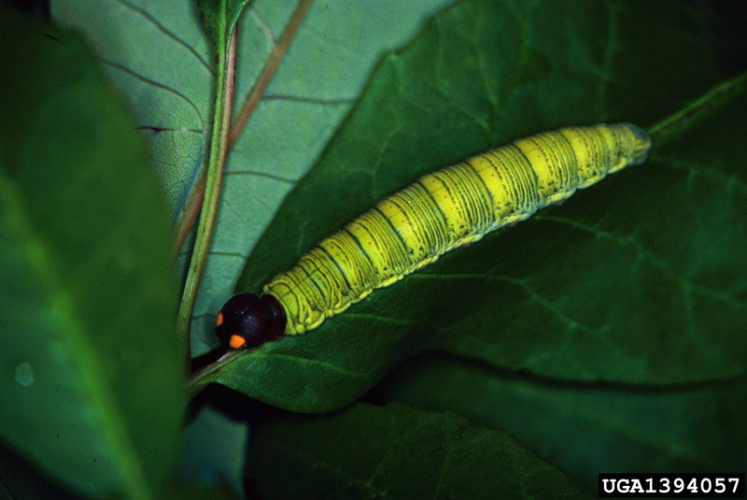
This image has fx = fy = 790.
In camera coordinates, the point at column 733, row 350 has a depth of 8.8 cm.
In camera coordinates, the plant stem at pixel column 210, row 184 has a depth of 7.2 cm.
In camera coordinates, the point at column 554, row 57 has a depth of 8.5 cm.
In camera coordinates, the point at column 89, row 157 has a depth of 5.2 cm.
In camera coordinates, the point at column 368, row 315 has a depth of 8.1 cm.
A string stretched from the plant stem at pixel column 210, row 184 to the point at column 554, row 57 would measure 3.9 cm.
